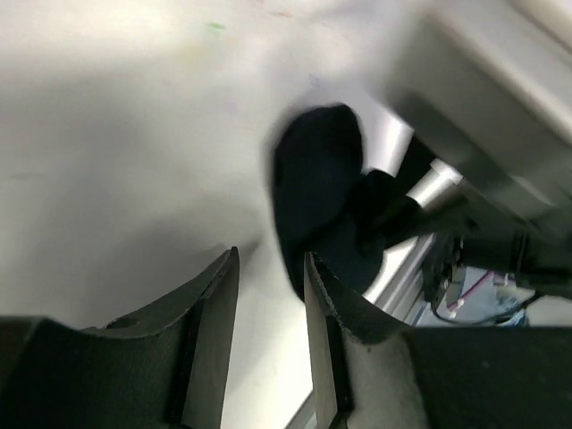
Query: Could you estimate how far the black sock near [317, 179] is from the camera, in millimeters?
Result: 191 millimeters
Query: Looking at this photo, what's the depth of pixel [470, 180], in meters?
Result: 0.117 meters
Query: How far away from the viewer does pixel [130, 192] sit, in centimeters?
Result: 12.2 centimeters
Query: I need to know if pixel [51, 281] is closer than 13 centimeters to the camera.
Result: Yes
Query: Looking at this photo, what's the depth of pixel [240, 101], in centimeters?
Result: 15.5 centimeters
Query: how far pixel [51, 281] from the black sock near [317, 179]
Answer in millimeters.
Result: 130 millimeters
